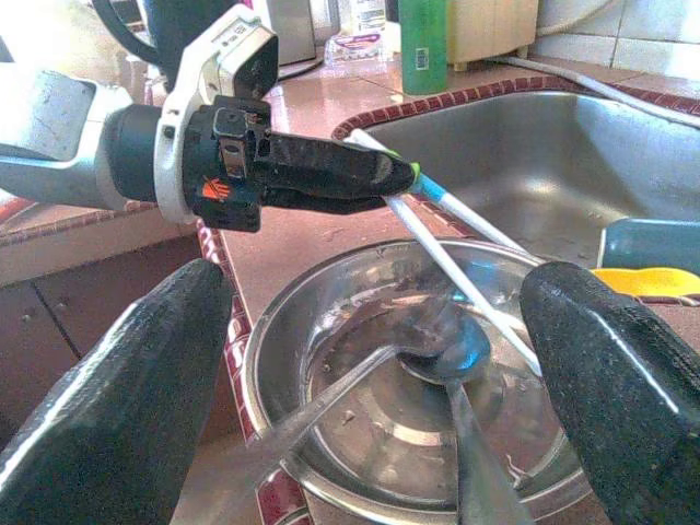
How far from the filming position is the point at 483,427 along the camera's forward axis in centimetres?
17.7

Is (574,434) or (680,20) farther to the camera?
(680,20)

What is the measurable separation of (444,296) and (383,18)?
2.609 ft

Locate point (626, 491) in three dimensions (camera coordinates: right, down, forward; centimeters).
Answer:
(4.2, 3.6, 6.8)

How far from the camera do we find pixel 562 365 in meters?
0.08

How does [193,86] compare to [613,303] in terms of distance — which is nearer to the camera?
[613,303]

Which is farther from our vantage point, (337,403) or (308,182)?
(308,182)

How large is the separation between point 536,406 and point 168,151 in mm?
194

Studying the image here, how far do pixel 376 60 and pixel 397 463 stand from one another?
712 mm

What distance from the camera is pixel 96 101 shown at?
0.21 metres

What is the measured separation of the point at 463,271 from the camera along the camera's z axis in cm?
21.7

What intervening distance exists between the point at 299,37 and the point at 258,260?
2.424ft

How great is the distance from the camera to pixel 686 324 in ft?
0.69

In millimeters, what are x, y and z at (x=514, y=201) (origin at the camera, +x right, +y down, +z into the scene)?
(233, -84, 632)

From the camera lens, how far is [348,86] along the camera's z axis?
2.260ft

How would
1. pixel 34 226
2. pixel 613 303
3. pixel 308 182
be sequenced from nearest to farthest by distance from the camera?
1. pixel 613 303
2. pixel 308 182
3. pixel 34 226

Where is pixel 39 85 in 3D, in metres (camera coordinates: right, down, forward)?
(-0.140, -0.078, 0.195)

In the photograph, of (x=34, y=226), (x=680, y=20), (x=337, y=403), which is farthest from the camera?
(x=34, y=226)

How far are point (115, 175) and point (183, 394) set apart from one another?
176mm

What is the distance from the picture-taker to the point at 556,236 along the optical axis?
0.56 meters

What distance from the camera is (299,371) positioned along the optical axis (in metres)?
0.20

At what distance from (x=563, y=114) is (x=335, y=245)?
0.43 meters

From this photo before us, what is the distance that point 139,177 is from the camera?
21.2 cm
